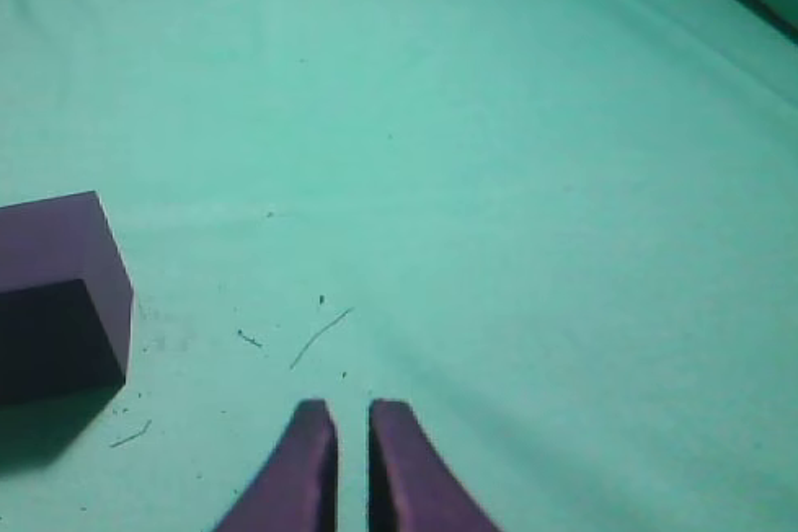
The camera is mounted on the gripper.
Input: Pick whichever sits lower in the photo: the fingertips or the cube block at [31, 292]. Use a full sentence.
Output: In the photo, the fingertips appear lower than the cube block at [31, 292].
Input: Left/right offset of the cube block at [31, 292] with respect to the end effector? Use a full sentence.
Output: Relative to the jaws, the side-to-side position of the cube block at [31, 292] is 10.1 centimeters to the left.
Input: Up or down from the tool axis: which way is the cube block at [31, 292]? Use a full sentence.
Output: To aim directly at the cube block at [31, 292], the end effector must shift, in its own frame, down.
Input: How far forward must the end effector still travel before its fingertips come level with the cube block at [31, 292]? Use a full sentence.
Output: In the pointing direction, the distance still to close between the jaws and the cube block at [31, 292] is 13.6 centimeters.
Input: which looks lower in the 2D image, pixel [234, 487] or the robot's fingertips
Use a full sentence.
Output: In the 2D image, pixel [234, 487] appears lower than the robot's fingertips.
